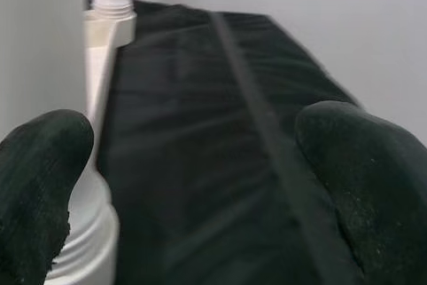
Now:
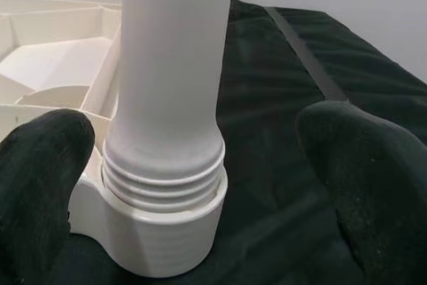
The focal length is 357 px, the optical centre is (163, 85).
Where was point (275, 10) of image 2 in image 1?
[221, 15]
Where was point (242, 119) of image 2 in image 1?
[166, 140]
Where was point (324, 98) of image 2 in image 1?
[249, 112]
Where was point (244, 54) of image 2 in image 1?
[181, 67]
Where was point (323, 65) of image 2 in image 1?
[255, 76]
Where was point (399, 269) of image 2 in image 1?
on the gripper
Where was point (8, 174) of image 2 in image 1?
on the gripper
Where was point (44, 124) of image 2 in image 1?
on the gripper
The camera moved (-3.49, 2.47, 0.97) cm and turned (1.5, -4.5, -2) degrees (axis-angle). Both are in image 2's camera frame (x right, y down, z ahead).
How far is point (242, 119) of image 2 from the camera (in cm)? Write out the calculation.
Same point in image 1: (166, 140)
Lens distortion: small
Without the rotation = (166, 140) rotated by (-1.5, 4.5, 2) degrees = (192, 150)
Disparity in x = 192 − 242 = -50 px
Pixels from centre = 192 − 163 = 29 px
Depth = (focal length × move right − pixels from centre × move ahead) / disparity = (357 × (-3.49) − 29 × 0.97) / (-50) = (-1245.93 − 28.13) / (-50) = -1274.06 / (-50) = 25.5 cm
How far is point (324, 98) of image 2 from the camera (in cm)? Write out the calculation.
Same point in image 1: (249, 112)
Lens distortion: small
Without the rotation = (249, 112) rotated by (-1.5, 4.5, 2) degrees = (278, 126)
Disparity in x = 278 − 324 = -46 px
Pixels from centre = 278 − 163 = 115 px
Depth = (focal length × move right − pixels from centre × move ahead) / disparity = (357 × (-3.49) − 115 × 0.97) / (-46) = (-1245.93 − 111.55) / (-46) = -1357.48 / (-46) = 29.5 cm
